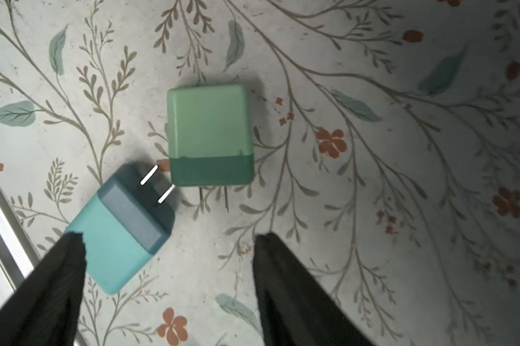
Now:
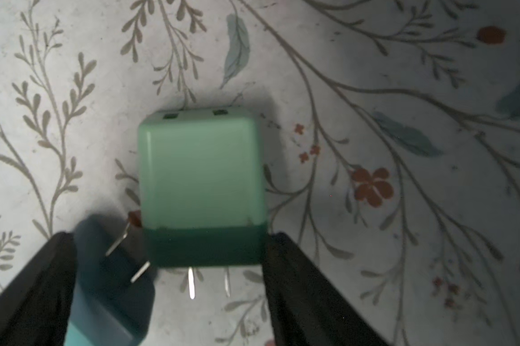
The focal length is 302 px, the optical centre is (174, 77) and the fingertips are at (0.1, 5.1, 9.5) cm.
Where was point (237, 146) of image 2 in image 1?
[234, 103]
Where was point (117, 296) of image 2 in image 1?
[150, 207]
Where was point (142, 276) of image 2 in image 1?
[167, 198]
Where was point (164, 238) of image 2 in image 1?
[184, 163]
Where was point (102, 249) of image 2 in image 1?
[138, 181]
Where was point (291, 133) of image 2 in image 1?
[273, 104]
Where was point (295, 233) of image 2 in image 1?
[277, 176]
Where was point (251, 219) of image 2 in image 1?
[241, 151]
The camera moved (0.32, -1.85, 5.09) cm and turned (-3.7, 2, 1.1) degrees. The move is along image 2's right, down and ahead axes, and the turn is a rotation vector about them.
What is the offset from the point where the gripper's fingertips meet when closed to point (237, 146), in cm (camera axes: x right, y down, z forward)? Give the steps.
In image 1: (234, 103)
Lens distortion: small
With the camera's turn undone = (234, 103) rotated by (3.7, -2, -1.1) degrees = (223, 82)
Shift in y = 82 − 146 = -64 px
Pixels from centre = 82 − 77 = 5 px
Depth = (focal length × move down − pixels from centre × move ahead) / shift = (302 × (-1.85) − 5 × 5.09) / (-64) = (-558.7 − 25.45) / (-64) = -584.15 / (-64) = 9.1 cm
Right of the camera ≈ 1.9 cm
Down from the camera ≈ 1.9 cm
From the fingertips = (right, down, depth) − fingertips = (1.9, 1.9, 9.1) − (0.1, 5.1, 9.5) = (1.8, -3.2, -0.4) cm
Between the fingers? no
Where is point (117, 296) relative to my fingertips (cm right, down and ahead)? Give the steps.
In image 1: (150, 207)
Lens distortion: small
With the camera's turn undone = (150, 207) rotated by (3.7, -2, -1.1) degrees = (142, 185)
Shift in y = 185 − 296 = -111 px
Pixels from centre = 185 − 77 = 108 px
Depth = (focal length × move down − pixels from centre × move ahead) / shift = (302 × (-1.85) − 108 × 5.09) / (-111) = (-558.7 − 549.72) / (-111) = -1108.42 / (-111) = 10.0 cm
Right of the camera ≈ -1.9 cm
Down from the camera ≈ 6.8 cm
From the fingertips = (right, down, depth) − fingertips = (-1.9, 6.8, 10.0) − (0.1, 5.1, 9.5) = (-2.0, 1.7, 0.5) cm
Between the fingers? maybe
